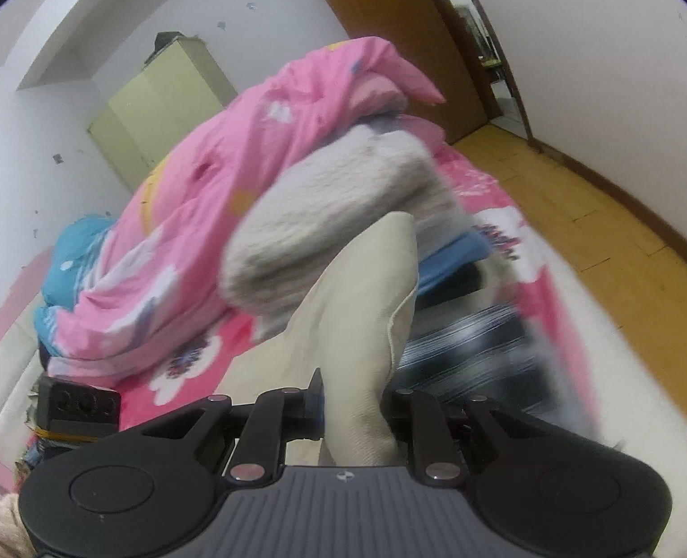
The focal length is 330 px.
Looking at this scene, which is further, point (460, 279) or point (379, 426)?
point (460, 279)

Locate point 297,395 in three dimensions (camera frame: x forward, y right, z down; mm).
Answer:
(97, -14, 35)

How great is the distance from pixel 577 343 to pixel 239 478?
1.090ft

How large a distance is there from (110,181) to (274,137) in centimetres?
227.3

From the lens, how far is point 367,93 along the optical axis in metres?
0.639

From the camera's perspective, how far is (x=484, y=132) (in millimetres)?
2122

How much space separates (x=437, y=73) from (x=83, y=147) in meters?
2.677

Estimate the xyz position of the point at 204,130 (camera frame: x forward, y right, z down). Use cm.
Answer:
(71.0, -33.7, -36.5)

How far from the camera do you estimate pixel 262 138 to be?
633 millimetres

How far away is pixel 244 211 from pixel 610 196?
4.626 feet

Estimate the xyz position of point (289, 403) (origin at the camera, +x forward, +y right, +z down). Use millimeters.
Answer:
(93, -16, 37)

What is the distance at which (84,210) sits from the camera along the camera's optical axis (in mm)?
1790

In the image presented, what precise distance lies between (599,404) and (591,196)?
1345 millimetres

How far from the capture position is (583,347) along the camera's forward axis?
0.261m

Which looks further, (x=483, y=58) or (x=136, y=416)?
(x=483, y=58)

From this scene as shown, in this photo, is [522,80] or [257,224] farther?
[522,80]

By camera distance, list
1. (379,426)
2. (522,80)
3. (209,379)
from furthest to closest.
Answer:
1. (522,80)
2. (209,379)
3. (379,426)

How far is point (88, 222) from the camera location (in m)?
1.139

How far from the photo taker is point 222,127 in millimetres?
674

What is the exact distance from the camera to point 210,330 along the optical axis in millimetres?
702

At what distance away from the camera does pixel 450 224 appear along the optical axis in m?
0.282

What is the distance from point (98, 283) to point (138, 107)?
1963 mm

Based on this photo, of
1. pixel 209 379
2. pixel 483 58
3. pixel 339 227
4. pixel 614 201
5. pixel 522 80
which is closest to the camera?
pixel 339 227
